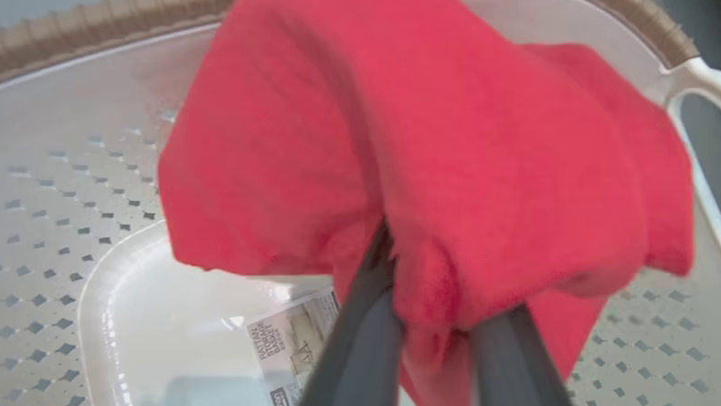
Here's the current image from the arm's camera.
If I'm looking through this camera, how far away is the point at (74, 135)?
0.150 meters or so.
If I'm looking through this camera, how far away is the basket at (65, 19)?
0.116 meters or so.
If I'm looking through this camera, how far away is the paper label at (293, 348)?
0.269 meters or so.
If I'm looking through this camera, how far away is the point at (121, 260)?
0.236 meters or so.
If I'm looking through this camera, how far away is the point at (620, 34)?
0.155 meters or so.
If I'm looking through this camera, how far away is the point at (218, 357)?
0.264 meters or so.
